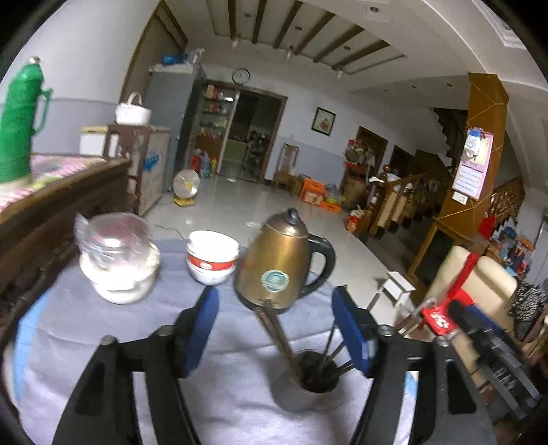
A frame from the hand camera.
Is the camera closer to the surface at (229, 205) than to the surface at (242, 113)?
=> Yes
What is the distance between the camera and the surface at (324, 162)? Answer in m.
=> 4.38
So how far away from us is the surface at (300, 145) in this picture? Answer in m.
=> 4.15
